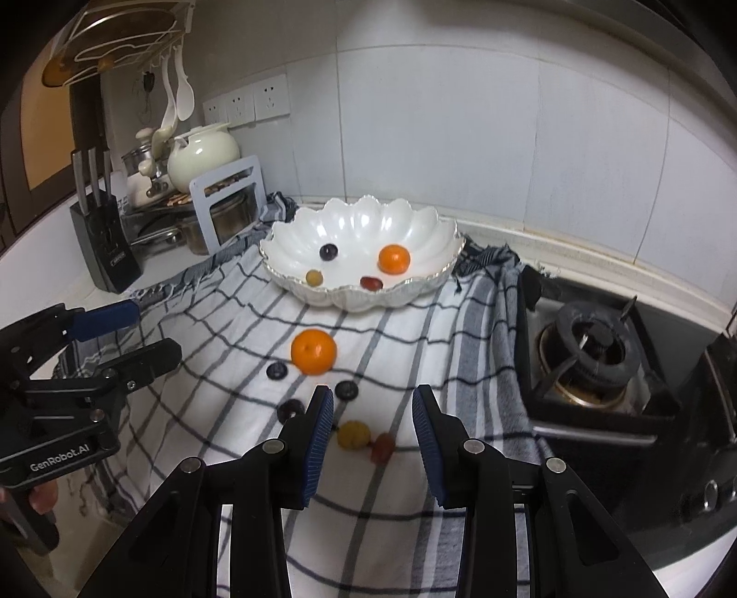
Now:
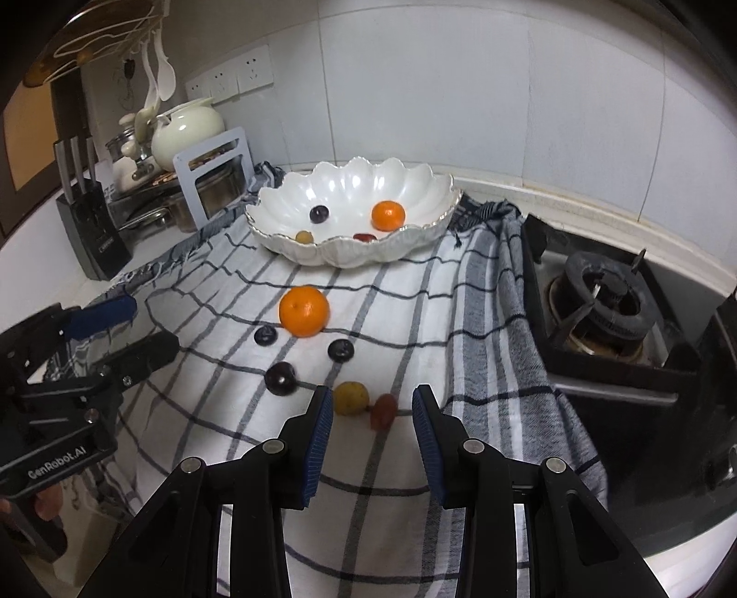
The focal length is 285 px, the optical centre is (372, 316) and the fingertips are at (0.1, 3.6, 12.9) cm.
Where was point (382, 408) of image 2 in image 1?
[382, 444]
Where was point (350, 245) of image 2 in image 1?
[359, 294]
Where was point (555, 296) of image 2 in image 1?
[545, 344]
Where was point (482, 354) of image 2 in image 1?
[473, 399]
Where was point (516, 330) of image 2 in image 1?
[504, 380]
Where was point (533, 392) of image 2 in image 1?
[515, 436]
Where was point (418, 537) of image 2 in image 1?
[409, 556]
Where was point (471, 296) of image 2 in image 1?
[467, 344]
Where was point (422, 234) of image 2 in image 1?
[425, 283]
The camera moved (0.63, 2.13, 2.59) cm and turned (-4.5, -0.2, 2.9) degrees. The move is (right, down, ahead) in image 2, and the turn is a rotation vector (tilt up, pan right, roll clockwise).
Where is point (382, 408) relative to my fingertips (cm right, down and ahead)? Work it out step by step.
Match in image 1: (382, 444)
Lens distortion: too large to triangulate
Depth by eye ≈ 19.3 cm
Right of the camera ≈ 0.7 cm
Down from the camera ≈ 6.5 cm
From the fingertips = (right, down, depth) − fingertips = (0.7, 6.5, 19.3) − (0.1, 3.6, 12.9) = (0.6, 2.9, 6.4) cm
Between the fingers? no
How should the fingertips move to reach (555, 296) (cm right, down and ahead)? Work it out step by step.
Match in image 1: (545, 344)
Lens distortion: too large to triangulate
Depth by eye ≈ 25.6 cm
Right of the camera ≈ 19.4 cm
Down from the camera ≈ -2.1 cm
From the fingertips = (right, down, depth) − fingertips = (19.4, -2.1, 25.6) − (0.1, 3.6, 12.9) = (19.3, -5.7, 12.7) cm
Between the fingers? no
